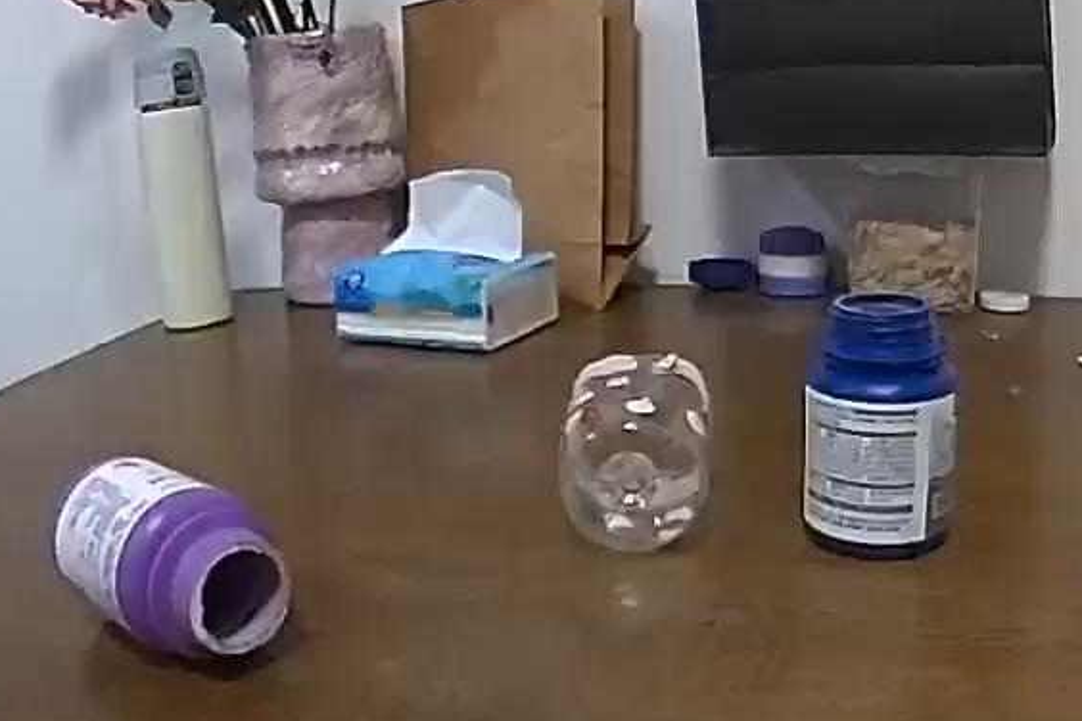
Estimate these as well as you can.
Suppose the purple bottle at (171, 560) gets nudged to the left in the picture; would it end up more centred?
No
Cropping slivers off the image's lower edge, which object is lost sooner, the purple bottle at (171, 560) or the blue bottle at (877, 426)?
The purple bottle
With columns numbered from the right edge, is the column shift that would bring the purple bottle at (171, 560) to the centre negative or positive?
Negative
